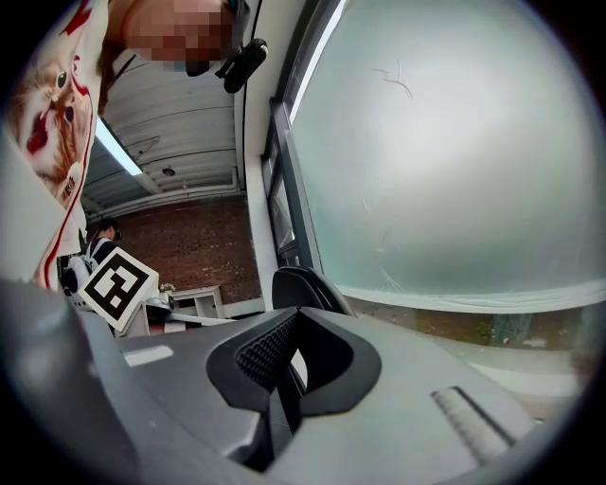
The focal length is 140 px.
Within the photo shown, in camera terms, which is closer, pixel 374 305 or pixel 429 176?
pixel 429 176

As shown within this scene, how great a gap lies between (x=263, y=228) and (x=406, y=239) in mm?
1586

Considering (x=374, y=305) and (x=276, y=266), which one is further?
(x=276, y=266)

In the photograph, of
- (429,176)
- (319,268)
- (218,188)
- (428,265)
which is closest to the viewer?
(429,176)

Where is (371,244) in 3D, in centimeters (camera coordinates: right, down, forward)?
(25.5, 1.4, 48.8)

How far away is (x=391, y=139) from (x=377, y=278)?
455 mm

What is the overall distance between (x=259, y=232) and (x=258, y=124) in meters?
1.274

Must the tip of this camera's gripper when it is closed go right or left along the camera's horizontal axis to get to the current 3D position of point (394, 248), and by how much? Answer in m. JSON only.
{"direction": "right", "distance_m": 0.296}

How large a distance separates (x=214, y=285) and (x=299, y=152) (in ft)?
8.451

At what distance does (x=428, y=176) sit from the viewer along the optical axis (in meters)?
0.262

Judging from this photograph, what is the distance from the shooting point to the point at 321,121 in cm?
60.2

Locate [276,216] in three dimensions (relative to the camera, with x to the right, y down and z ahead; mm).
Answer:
(-299, -303, 1750)

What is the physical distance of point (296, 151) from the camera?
948 mm

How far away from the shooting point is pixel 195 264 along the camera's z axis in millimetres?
2288

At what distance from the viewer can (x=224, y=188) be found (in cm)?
234.8

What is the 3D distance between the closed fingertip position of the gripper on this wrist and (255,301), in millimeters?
2803

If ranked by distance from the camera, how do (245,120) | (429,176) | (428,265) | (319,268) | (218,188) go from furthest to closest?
(218,188) > (245,120) > (319,268) > (428,265) > (429,176)

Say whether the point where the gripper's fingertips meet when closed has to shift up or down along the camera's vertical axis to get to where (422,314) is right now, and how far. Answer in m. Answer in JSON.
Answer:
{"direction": "down", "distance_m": 0.167}

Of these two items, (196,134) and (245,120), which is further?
(196,134)

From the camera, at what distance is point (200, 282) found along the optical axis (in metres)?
2.269

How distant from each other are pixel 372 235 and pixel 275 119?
3.984 ft

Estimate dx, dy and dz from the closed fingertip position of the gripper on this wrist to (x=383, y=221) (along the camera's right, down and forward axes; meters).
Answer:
(0.270, -0.117, 0.317)

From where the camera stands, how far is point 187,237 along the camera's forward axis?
90.61 inches

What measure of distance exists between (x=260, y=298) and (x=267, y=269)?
4.072 feet

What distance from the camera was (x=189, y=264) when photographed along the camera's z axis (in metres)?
2.250

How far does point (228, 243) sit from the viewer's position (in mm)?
2550

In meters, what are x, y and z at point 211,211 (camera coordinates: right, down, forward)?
(-1.742, -0.570, 2.514)
